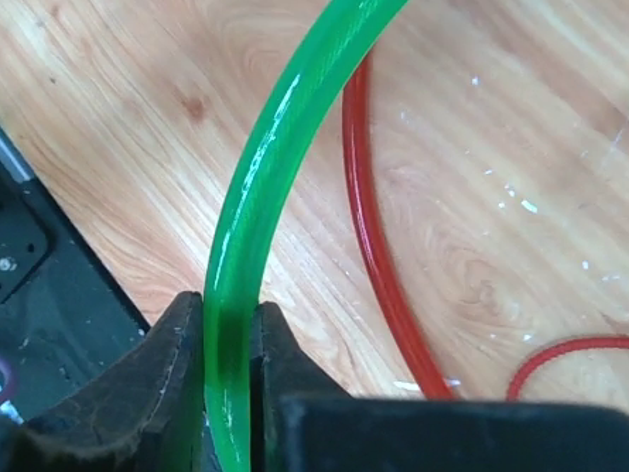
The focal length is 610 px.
Find the depth of point x=127, y=4.
Roughly 0.378 m
Is point x=174, y=62 nearer the camera than point x=591, y=307 is? Answer yes or no.
No
Camera distance of point x=496, y=277?
Roughly 0.320 m
